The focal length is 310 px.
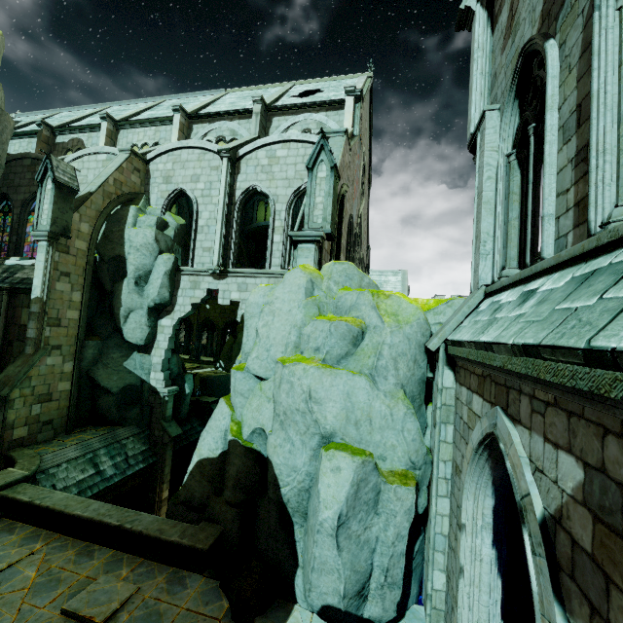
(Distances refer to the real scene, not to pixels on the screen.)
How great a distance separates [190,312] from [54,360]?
6.08 metres

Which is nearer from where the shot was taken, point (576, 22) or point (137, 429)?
point (576, 22)

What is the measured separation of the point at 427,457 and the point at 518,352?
492 cm

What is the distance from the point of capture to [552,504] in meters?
2.85

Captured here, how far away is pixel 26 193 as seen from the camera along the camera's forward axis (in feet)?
66.0

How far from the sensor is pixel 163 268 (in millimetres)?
16078

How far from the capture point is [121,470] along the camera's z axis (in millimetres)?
14305

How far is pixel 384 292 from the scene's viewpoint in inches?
324

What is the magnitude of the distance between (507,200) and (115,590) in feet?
40.4

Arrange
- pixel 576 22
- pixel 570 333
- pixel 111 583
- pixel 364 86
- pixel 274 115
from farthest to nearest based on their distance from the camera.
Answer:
pixel 364 86
pixel 274 115
pixel 111 583
pixel 576 22
pixel 570 333

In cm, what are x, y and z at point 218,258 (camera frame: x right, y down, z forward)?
(-477, -272, 1599)

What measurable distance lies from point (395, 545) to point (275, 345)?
552cm

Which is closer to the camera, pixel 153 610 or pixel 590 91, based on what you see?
pixel 590 91

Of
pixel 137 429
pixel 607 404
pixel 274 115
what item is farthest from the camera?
pixel 274 115

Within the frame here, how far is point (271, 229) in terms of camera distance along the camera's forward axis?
15.9 metres

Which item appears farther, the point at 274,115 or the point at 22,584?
the point at 274,115

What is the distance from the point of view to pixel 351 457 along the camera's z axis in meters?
6.10

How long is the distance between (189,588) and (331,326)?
7.12 m

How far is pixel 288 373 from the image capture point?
753 cm

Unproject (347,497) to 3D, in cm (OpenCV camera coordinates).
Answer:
(68, 355, 593)

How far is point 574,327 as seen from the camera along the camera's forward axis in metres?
2.47

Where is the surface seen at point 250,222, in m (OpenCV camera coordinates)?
(-5.99, -8.77, 30.66)

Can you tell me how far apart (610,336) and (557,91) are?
15.6 feet
